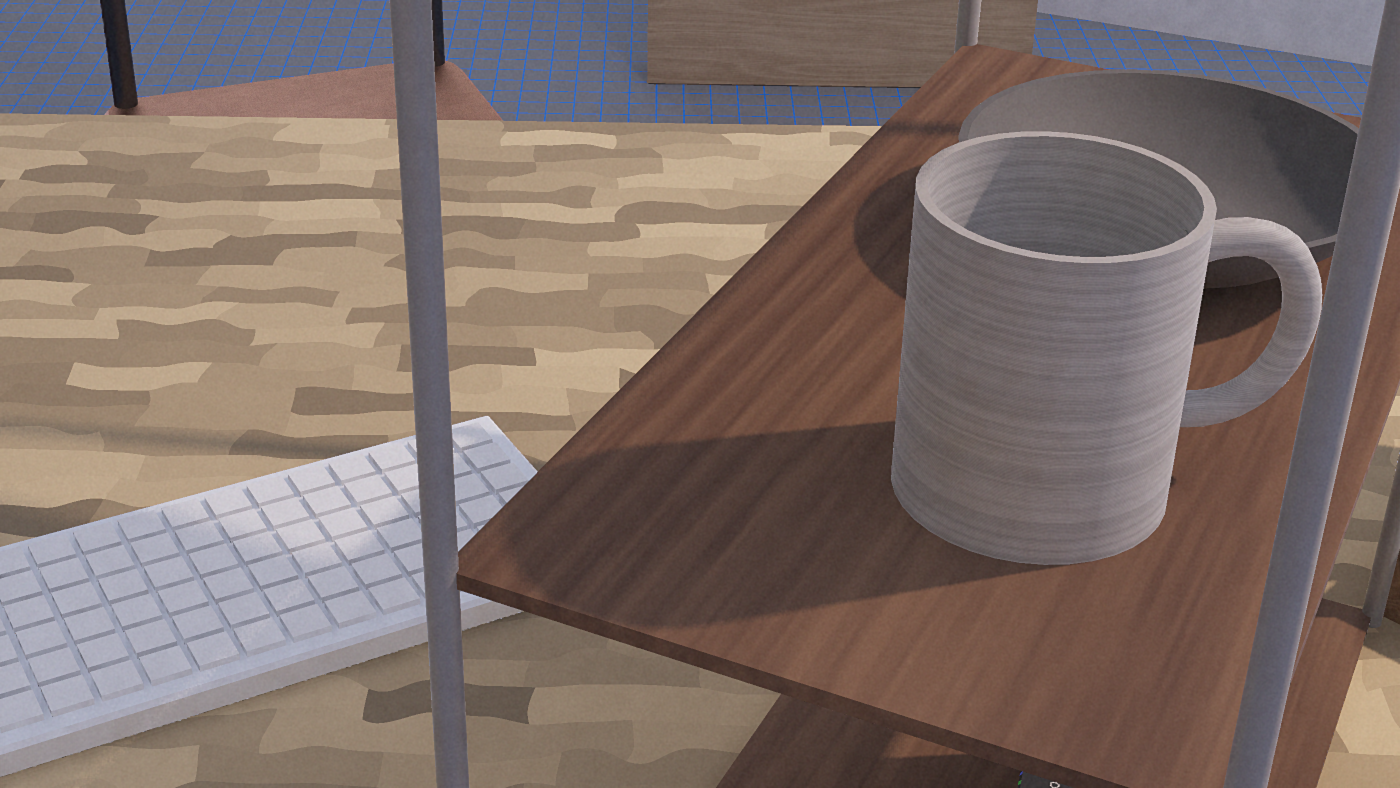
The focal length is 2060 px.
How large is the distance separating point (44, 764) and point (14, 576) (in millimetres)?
102

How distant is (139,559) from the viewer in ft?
2.81

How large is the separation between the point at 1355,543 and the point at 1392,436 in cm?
9.9

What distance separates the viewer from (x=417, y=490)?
903 millimetres

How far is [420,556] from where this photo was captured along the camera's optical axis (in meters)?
0.86

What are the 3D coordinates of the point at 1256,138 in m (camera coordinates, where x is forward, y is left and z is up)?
(0.705, -0.190, 0.087)

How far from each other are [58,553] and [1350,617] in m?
0.54

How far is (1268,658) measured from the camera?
415mm

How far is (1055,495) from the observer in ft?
1.68

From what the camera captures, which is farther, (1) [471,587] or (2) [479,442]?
(2) [479,442]

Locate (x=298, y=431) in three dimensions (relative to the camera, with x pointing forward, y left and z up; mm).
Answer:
(972, 189, -18)

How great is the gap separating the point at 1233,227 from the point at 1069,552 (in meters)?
0.09

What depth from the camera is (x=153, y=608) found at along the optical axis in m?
0.83

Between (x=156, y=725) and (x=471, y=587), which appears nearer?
(x=471, y=587)

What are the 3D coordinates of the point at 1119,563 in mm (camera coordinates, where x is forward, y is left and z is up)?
(523, -106, -43)

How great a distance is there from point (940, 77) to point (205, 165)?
57.4 cm

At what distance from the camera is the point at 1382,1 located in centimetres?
379.1

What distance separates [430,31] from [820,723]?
0.42 meters

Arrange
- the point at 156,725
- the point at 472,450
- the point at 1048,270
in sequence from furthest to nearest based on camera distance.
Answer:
the point at 472,450 → the point at 156,725 → the point at 1048,270

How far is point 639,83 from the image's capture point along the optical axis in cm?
370.7

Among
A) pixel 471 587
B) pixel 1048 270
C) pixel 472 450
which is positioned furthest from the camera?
pixel 472 450

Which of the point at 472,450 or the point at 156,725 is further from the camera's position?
the point at 472,450

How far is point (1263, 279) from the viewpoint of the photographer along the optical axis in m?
0.63
